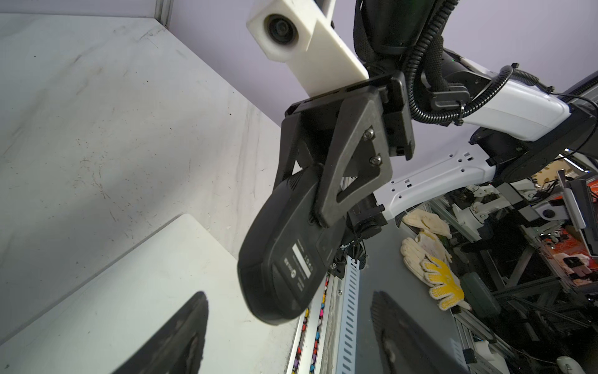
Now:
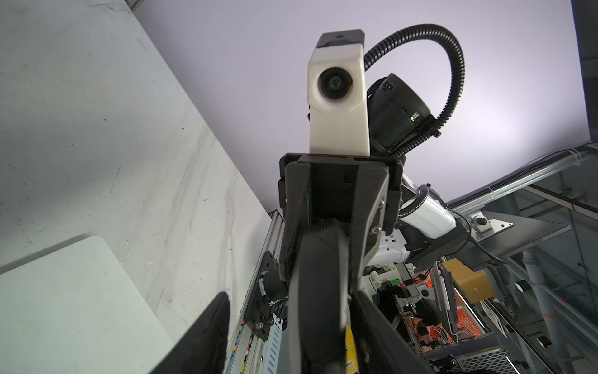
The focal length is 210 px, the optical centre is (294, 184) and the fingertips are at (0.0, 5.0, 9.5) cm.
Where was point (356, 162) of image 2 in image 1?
[343, 96]
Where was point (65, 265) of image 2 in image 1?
[172, 235]
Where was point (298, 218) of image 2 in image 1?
[285, 169]
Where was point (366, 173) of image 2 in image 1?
[346, 107]
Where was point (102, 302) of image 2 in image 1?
[200, 257]
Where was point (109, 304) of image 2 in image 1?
[206, 258]
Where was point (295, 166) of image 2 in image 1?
[288, 119]
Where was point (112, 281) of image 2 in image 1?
[204, 243]
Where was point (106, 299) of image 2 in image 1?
[203, 255]
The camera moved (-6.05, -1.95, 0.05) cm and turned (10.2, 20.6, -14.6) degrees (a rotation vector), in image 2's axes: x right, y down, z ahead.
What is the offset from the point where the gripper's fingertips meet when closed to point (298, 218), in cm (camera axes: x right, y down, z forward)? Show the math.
Same point in image 1: (285, 169)
Lens distortion: small
Corrected for the turn = (285, 169) rotated by (-10.2, -20.6, 14.6) degrees = (205, 195)
Parallax in x = 205 - 298 = -93 px
Pixels from centre = 205 - 294 = -89 px
Depth = (focal length * move right - pixels from centre * move ahead) / parallax = (210 * (-6.05) - (-89) * 0.05) / (-93) = (-1270.5 - (-4.45)) / (-93) = -1266.05 / (-93) = 13.6 cm
Right of the camera ≈ 0.3 cm
Down from the camera ≈ 2.0 cm
From the fingertips = (right, down, depth) - fingertips = (0.3, 2.0, 13.6) - (0.0, 5.0, 9.5) = (0.3, -3.0, 4.1) cm
Between the fingers? no
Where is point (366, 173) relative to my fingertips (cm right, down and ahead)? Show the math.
Same point in image 1: (346, 107)
Lens distortion: small
Corrected for the turn = (346, 107) rotated by (-10.2, -20.6, 14.6) degrees = (281, 154)
Parallax in x = 281 - 366 = -85 px
Pixels from centre = 281 - 294 = -13 px
Depth = (focal length * move right - pixels from centre * move ahead) / parallax = (210 * (-6.05) - (-13) * 0.05) / (-85) = (-1270.5 - (-0.65)) / (-85) = -1269.85 / (-85) = 14.9 cm
Right of the camera = (x - centre x) * depth / focal length = (366 - 294) * 14.9 / 210 = 5.1 cm
Down from the camera = (y - centre y) * depth / focal length = (173 - 184) * 14.9 / 210 = -0.8 cm
From the fingertips = (right, down, depth) - fingertips = (5.1, -0.8, 14.9) - (0.0, 5.0, 9.5) = (5.1, -5.8, 5.4) cm
Between the fingers? no
